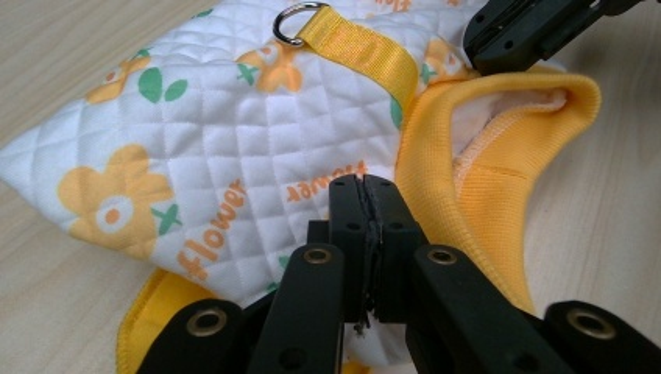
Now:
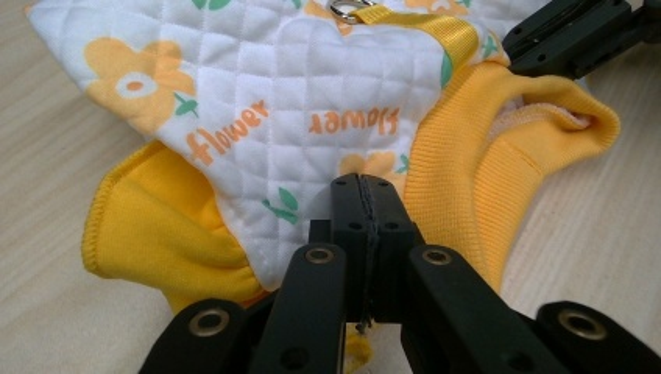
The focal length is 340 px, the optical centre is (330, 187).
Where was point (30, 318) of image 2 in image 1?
out of view
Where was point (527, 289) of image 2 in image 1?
hidden
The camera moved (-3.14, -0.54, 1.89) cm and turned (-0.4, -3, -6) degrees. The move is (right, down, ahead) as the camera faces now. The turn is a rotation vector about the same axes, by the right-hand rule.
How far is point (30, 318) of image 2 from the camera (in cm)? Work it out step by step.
Match in image 1: out of view, so can't triangulate
Depth by eye ≈ 10.1 cm
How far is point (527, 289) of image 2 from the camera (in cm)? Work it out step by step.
Match in image 1: hidden, so can't triangulate
Depth by eye ≈ 11.6 cm
